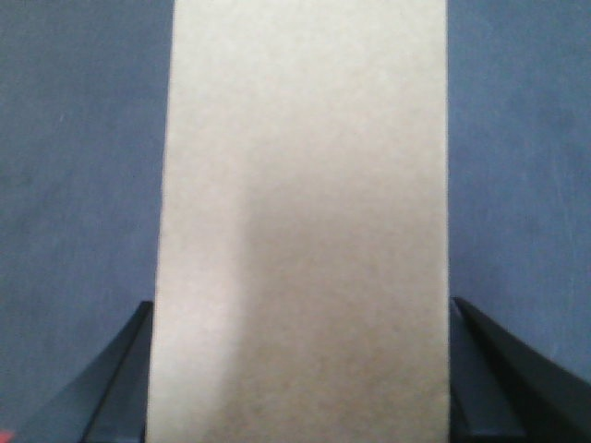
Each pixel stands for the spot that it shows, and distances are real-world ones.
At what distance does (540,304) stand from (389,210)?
0.312 m

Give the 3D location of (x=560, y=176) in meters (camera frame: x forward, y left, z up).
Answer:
(0.371, -0.214, 0.024)

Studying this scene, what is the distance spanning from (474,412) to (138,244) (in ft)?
1.028

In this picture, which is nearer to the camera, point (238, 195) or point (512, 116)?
point (238, 195)

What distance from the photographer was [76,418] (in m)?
0.071

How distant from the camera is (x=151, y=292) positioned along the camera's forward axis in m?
0.340

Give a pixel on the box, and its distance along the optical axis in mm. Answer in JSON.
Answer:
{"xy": [300, 185], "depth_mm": 83}

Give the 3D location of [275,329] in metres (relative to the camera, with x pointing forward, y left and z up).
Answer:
(0.080, 0.003, -0.022)

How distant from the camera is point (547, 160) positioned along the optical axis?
1.232ft

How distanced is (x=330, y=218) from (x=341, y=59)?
2.9 cm

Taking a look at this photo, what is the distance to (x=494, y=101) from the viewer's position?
1.286ft

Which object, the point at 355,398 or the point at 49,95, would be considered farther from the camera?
the point at 49,95

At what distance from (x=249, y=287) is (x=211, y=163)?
0.078ft

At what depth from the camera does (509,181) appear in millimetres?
369

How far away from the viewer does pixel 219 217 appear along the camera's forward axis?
0.083m

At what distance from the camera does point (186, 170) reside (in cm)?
8.4

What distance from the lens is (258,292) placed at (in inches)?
3.18

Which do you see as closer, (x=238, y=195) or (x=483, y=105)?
(x=238, y=195)
